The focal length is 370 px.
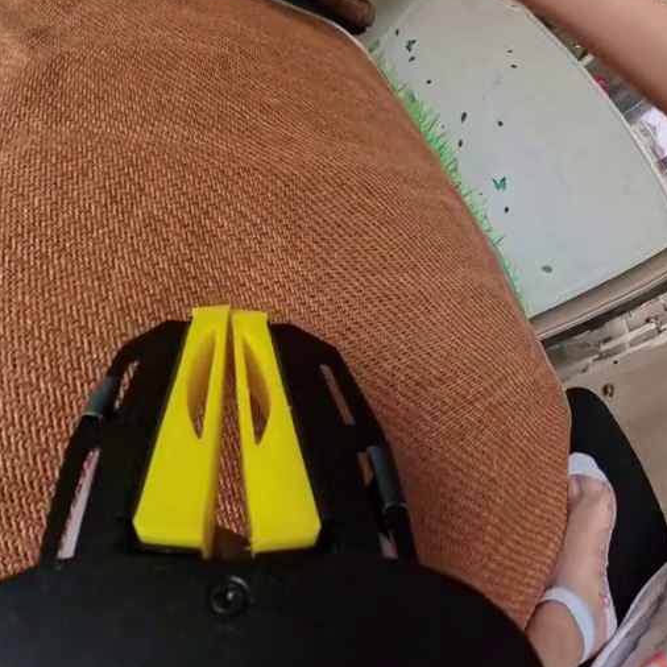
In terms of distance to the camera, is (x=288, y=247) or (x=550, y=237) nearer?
(x=288, y=247)

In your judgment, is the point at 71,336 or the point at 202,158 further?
the point at 202,158

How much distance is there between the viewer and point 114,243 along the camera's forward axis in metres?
0.206

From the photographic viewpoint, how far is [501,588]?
0.334 m

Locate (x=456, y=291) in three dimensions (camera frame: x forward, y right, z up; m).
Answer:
(0.484, 0.164, 0.052)

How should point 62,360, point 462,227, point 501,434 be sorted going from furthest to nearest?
point 462,227
point 501,434
point 62,360

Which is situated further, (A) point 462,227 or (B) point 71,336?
(A) point 462,227

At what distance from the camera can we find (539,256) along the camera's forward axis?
1620mm

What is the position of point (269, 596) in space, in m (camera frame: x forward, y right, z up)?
(0.048, -0.007, -0.040)

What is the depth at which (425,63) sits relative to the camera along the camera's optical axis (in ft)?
5.524

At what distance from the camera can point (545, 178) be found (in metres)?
1.511

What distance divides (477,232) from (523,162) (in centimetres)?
126.2

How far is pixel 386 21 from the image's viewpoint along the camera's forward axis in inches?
67.47

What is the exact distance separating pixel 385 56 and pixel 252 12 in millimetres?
1722

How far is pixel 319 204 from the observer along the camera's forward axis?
1.191ft

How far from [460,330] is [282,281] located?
258 mm

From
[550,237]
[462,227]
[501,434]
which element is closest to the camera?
[501,434]

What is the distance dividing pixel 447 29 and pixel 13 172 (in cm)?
219.2

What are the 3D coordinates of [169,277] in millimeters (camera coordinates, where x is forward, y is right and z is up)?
(224, -107, 37)

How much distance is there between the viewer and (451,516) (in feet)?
1.036

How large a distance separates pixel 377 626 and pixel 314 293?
0.894 feet

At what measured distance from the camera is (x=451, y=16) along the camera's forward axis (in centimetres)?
150.9

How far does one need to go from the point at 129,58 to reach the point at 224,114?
0.397ft
